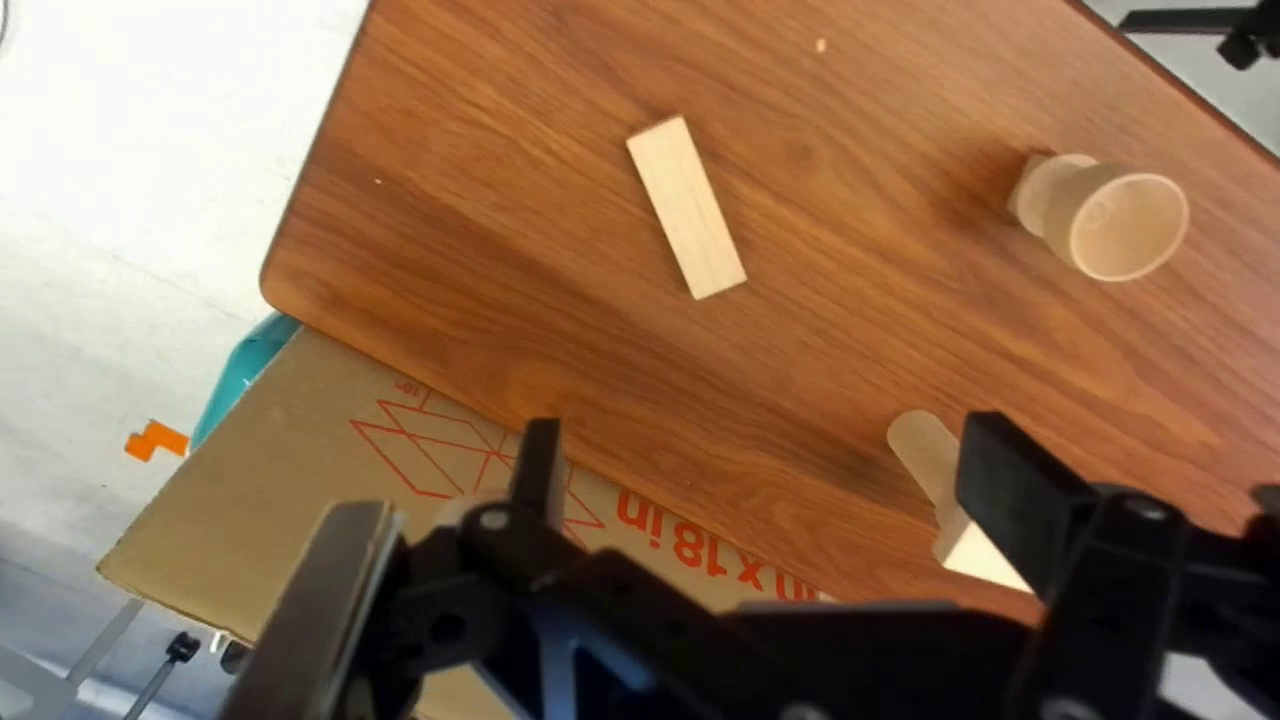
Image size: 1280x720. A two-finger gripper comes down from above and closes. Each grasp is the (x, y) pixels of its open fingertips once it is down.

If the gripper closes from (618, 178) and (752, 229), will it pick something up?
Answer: Yes

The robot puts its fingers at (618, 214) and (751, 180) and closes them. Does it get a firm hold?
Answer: Yes

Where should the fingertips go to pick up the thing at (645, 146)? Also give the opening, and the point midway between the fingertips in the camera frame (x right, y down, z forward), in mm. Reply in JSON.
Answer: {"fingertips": [[642, 226], [734, 187]], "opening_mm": 51, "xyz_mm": [24, -79, 375]}

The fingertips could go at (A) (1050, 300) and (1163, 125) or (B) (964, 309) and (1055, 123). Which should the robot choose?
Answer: A

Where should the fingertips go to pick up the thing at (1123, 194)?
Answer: [[1047, 278], [1142, 143]]

